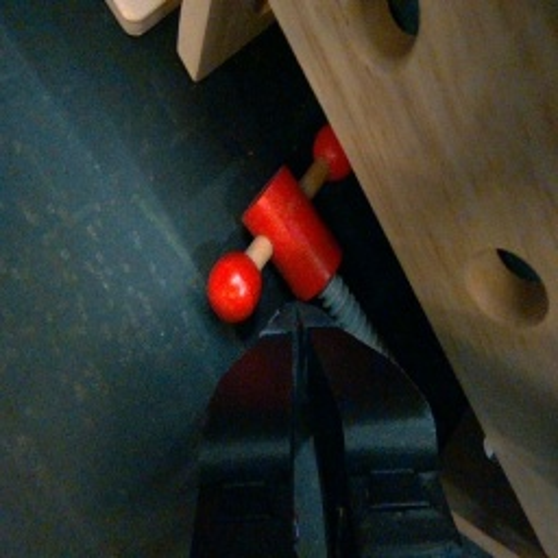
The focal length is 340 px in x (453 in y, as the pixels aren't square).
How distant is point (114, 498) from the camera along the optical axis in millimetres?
109

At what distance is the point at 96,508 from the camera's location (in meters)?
0.107

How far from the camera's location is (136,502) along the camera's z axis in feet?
0.364

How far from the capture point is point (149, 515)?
0.112 m

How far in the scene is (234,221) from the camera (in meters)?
0.128

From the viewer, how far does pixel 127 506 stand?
11.0 cm

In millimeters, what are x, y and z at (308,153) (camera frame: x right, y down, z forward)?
(11, -38, 140)

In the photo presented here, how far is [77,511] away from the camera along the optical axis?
10.5 cm

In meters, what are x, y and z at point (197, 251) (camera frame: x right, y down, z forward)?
(-0.030, -0.007, 0.122)

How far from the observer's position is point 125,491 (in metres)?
0.110

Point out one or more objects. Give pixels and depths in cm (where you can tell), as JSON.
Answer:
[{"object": "wooden bench", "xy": [447, 120]}, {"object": "red screw", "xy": [286, 227], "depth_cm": 11.6}]
